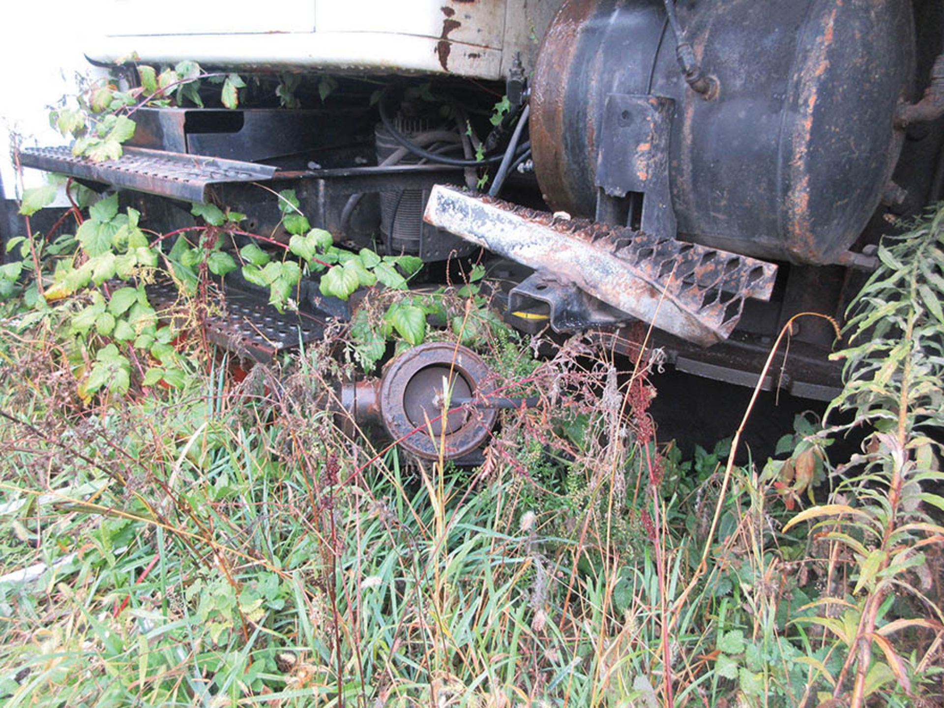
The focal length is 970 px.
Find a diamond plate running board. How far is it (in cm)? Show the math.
Position in the image: (613, 264)
Opposite edges: (427, 205), (767, 298)
Size in the image = sqrt((767 - 427)^2 + (298 - 205)^2) = 352 px
Actual size ≈ 58.2 cm
Distance = focal length * actual size / size in the image = 970 * 58.2 / 352 = 160.4 cm
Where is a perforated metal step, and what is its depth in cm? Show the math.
Position in the image: (150, 171)
Opposite edges: (20, 160), (269, 178)
Size in the image = sqrt((269 - 20)^2 + (178 - 160)^2) = 250 px
Actual size ≈ 58.6 cm
Distance = focal length * actual size / size in the image = 970 * 58.6 / 250 = 227.4 cm
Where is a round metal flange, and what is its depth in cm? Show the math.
Position in the image: (427, 400)
Opposite edges: (426, 343), (447, 459)
Size in the image = sqrt((447 - 426)^2 + (459 - 343)^2) = 118 px
Actual size ≈ 23.0 cm
Distance = focal length * actual size / size in the image = 970 * 23.0 / 118 = 189.1 cm
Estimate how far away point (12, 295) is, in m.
2.774
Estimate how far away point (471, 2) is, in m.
2.019
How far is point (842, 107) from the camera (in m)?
1.500
